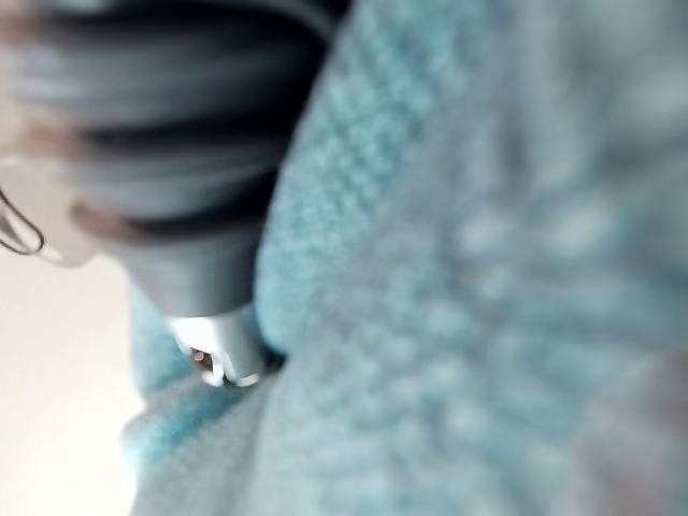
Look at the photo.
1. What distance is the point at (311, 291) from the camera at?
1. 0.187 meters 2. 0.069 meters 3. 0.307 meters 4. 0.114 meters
2.
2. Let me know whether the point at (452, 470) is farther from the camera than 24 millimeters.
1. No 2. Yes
2.
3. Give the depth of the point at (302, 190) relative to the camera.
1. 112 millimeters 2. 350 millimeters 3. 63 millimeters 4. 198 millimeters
3.
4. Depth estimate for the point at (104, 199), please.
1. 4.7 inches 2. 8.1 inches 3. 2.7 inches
3.
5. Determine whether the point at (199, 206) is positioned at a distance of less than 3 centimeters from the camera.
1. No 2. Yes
1.
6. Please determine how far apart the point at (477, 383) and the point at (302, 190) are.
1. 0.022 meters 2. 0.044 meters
2.
